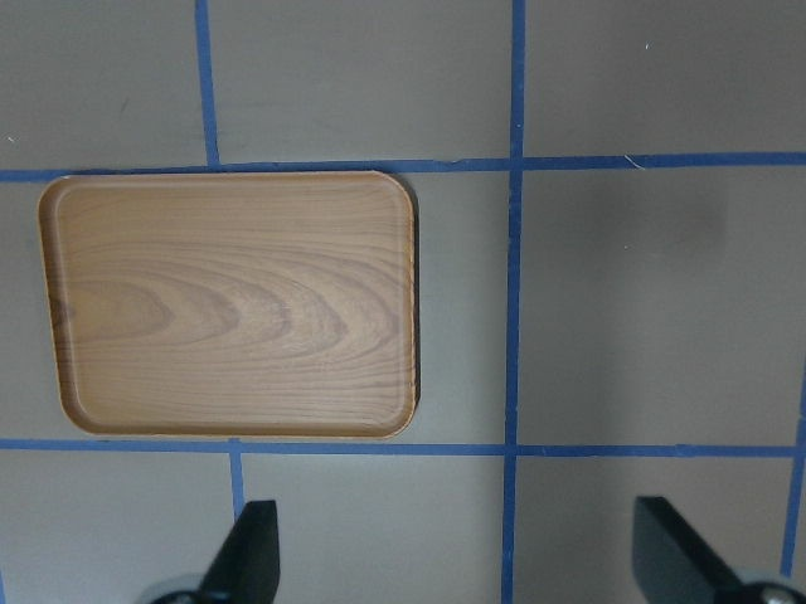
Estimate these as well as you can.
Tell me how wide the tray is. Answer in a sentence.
Measured across, the tray comes to 313mm.
